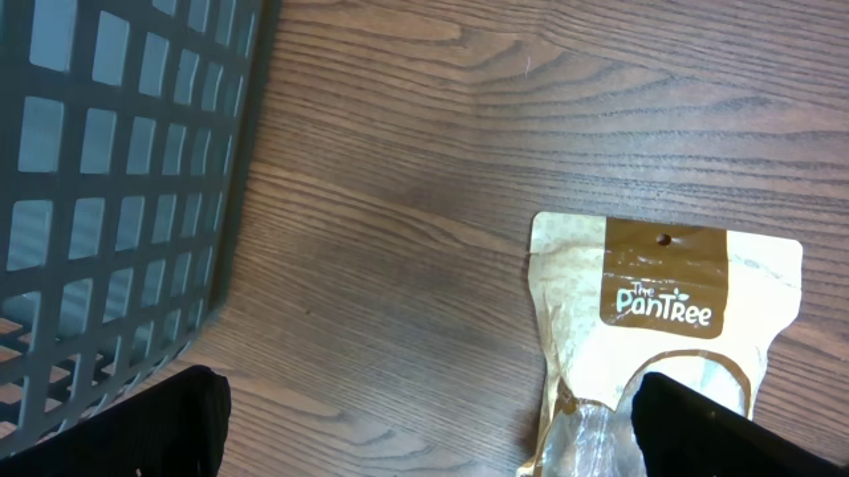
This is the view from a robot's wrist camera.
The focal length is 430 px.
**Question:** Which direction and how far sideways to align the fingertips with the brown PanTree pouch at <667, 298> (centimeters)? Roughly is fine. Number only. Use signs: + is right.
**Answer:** 14

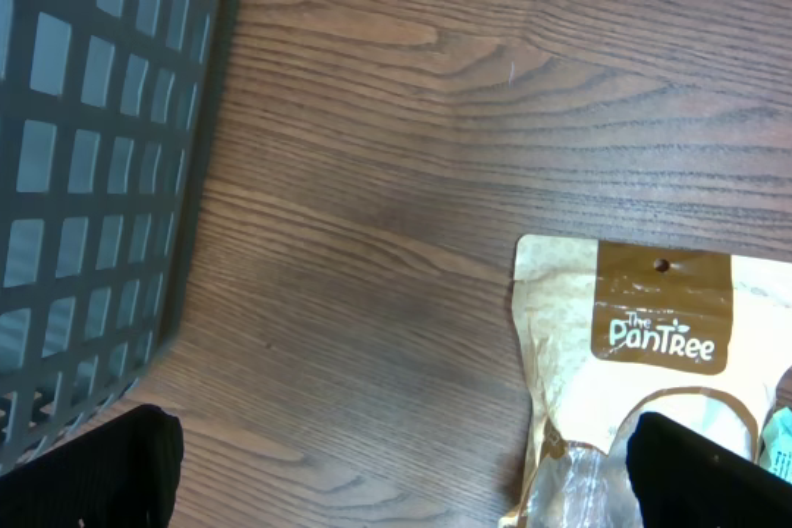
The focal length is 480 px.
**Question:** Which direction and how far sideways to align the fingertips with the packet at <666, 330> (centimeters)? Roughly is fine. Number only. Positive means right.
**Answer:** 14

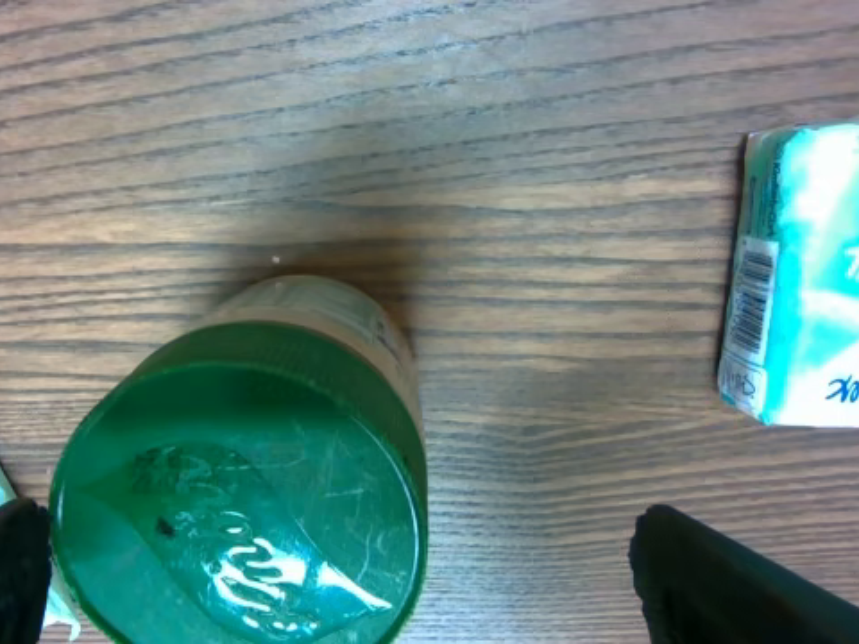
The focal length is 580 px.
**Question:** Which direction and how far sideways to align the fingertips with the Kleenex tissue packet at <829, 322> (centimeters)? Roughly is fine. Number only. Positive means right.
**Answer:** 11

